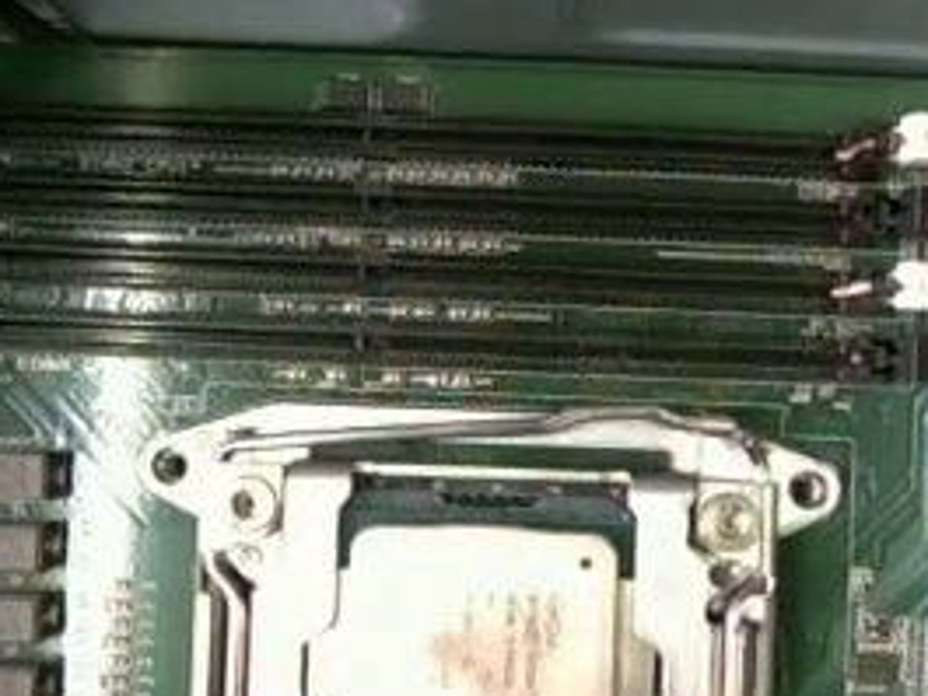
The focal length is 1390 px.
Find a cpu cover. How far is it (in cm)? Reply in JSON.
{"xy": [726, 673], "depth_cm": 19.9}
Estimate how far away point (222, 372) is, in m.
0.205
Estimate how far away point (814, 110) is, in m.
0.206
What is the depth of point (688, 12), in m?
0.190
